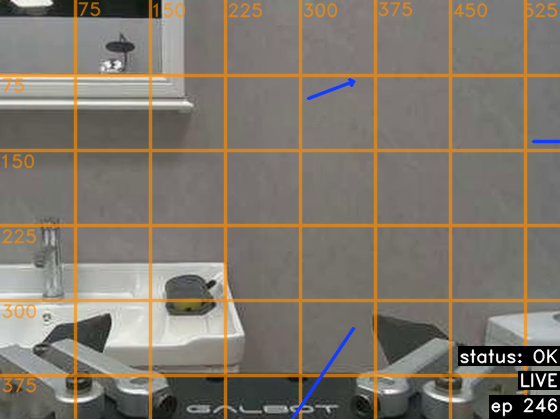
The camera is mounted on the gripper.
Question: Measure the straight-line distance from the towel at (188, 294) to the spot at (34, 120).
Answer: 56cm

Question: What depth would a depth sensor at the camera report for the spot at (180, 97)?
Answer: 120cm

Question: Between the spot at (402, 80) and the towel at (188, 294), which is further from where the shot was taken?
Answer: the spot at (402, 80)

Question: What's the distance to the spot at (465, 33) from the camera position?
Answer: 142cm

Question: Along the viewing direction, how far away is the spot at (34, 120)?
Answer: 125cm

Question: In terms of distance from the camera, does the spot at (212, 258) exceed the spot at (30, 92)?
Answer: yes

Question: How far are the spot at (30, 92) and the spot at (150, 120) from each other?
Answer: 28cm

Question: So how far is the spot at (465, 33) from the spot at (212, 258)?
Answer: 85cm

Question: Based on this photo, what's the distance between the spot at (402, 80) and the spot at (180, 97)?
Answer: 56cm

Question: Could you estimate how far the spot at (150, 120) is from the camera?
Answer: 130cm

